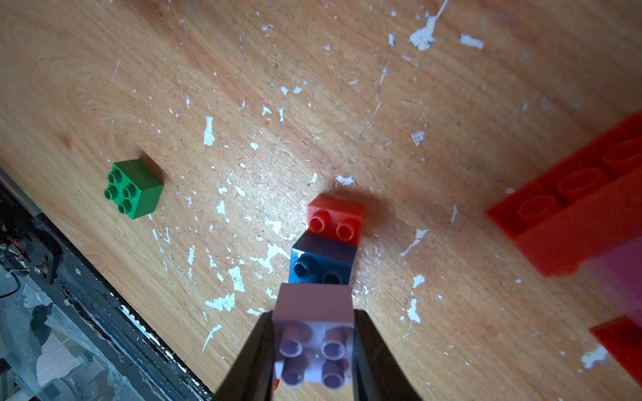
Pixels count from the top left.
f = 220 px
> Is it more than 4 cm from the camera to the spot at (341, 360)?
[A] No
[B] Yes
B
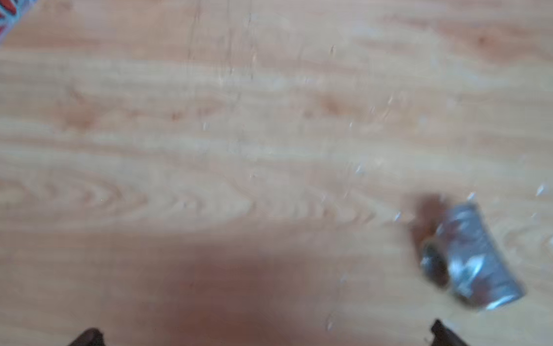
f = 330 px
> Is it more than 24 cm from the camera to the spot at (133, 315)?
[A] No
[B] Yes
A
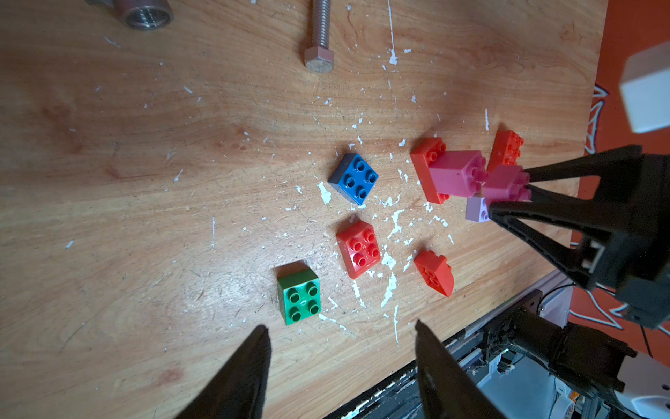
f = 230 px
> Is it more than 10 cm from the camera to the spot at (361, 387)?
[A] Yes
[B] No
A
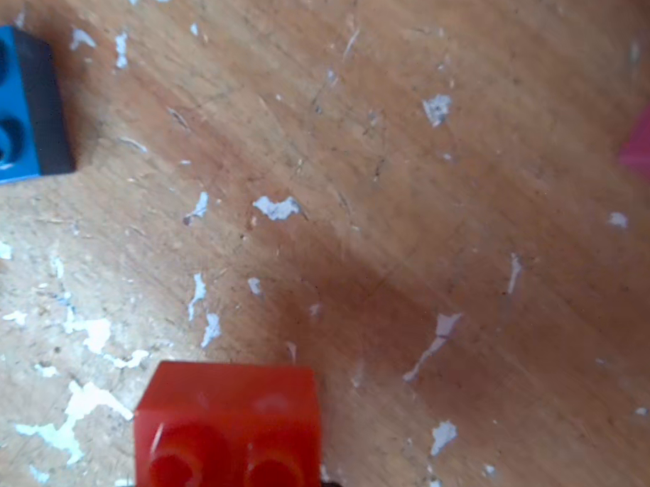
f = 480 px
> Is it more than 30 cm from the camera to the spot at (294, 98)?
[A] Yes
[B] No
B
